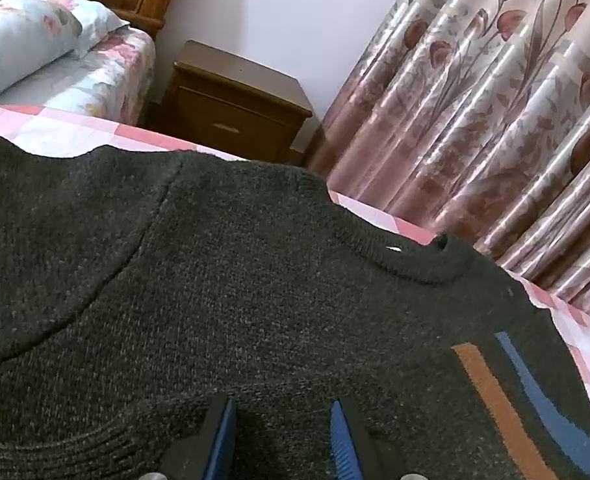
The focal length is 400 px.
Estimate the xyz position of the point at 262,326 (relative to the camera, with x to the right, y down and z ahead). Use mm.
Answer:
(-13, 35, 159)

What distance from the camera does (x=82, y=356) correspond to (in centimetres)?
10.9

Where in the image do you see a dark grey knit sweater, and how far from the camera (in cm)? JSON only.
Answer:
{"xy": [175, 289], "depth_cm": 15.1}

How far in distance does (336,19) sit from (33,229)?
146.6cm

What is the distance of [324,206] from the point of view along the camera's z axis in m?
0.253

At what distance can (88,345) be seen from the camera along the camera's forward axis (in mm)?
114

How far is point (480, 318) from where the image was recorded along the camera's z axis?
0.814 feet

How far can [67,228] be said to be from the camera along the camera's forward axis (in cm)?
14.4

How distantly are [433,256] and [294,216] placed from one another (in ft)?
0.375

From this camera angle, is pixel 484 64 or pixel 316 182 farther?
pixel 484 64

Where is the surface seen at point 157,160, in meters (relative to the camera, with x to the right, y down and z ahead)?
(-0.074, -0.045, 0.207)

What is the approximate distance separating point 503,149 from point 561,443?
63.8 centimetres

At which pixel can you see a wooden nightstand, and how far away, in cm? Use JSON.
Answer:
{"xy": [233, 107], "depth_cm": 117.9}

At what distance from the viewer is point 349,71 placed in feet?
4.759

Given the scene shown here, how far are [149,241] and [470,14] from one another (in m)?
1.102

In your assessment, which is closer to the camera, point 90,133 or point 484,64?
point 90,133

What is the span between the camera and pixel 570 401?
0.229 meters

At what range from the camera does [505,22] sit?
770 millimetres

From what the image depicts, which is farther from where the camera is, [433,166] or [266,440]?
[433,166]
